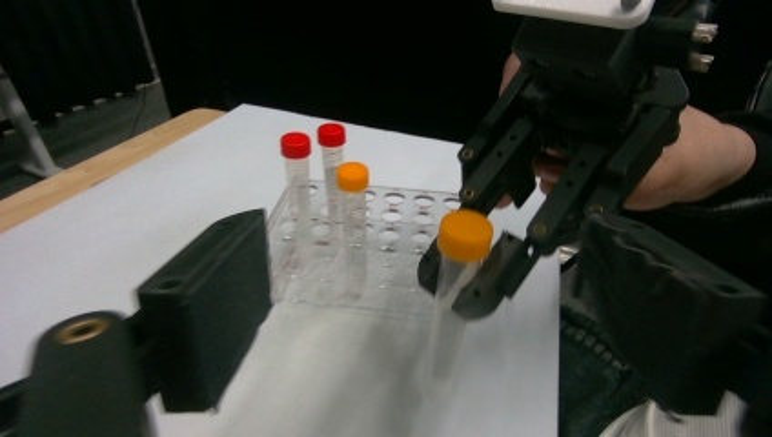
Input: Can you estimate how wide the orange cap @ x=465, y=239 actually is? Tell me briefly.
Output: Probably around 2.0 cm.
